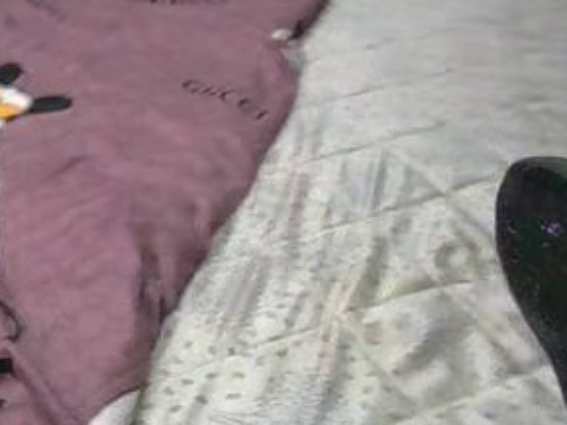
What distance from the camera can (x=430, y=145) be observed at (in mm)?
813

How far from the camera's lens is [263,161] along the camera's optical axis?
0.767m

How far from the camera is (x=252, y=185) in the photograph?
736mm

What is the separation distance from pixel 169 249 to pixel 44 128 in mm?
226

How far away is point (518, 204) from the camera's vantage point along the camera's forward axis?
10.2cm

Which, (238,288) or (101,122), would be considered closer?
(238,288)

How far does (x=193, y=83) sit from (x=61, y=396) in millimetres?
424

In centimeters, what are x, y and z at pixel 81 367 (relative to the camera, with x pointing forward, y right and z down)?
(51.2, -13.0, 9.9)

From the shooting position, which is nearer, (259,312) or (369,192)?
(259,312)

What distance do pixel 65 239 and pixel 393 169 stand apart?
325 millimetres

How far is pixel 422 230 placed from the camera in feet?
2.313

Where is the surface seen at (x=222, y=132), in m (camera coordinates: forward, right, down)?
(0.768, -0.060, -0.078)

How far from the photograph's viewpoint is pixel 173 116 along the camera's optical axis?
30.68 inches

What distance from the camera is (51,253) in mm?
597

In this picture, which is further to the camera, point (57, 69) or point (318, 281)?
point (57, 69)

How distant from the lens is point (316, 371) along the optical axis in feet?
1.873

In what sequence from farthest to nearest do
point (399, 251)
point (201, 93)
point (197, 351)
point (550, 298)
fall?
point (201, 93) > point (399, 251) > point (197, 351) > point (550, 298)

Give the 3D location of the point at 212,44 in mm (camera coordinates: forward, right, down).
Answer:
(906, -83, -195)

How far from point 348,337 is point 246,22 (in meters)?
0.488

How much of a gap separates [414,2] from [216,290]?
0.648m

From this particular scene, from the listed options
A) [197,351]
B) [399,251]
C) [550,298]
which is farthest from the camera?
[399,251]

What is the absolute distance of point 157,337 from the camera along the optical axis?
1.864 feet

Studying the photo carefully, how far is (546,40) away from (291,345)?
0.639 metres
